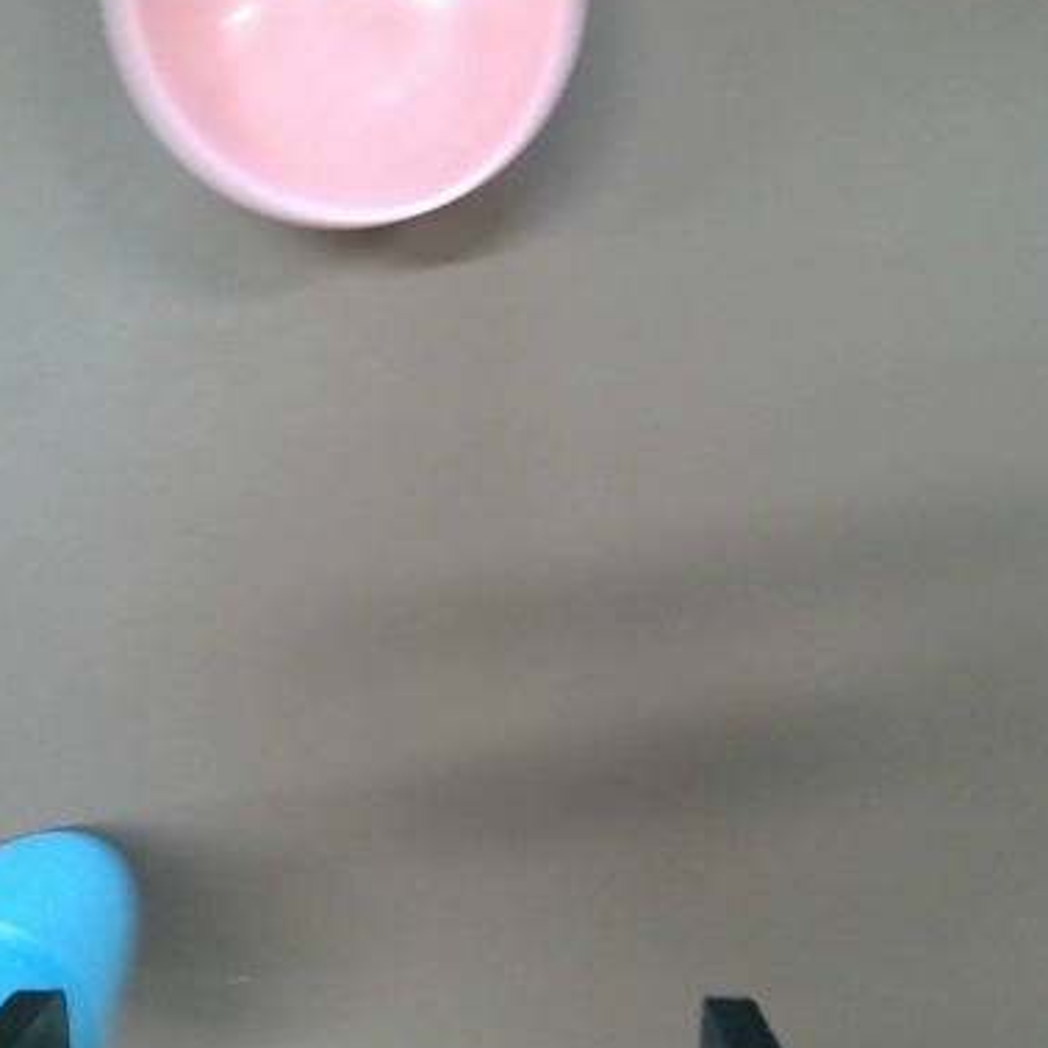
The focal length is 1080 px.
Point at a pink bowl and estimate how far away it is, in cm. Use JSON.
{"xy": [339, 95], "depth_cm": 35.2}
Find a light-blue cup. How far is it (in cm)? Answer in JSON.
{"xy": [37, 913], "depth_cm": 32.6}
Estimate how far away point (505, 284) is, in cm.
38.2
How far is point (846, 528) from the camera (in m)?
0.41
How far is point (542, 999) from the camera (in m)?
0.43
